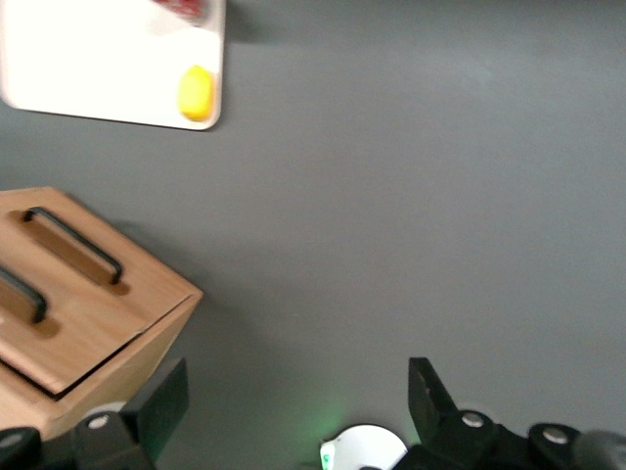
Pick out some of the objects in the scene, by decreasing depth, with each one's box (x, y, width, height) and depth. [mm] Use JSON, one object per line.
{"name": "white tray", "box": [0, 0, 226, 130], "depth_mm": 599}
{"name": "yellow object", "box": [178, 65, 36, 56], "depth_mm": 564}
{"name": "wooden box", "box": [0, 188, 201, 251], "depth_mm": 473}

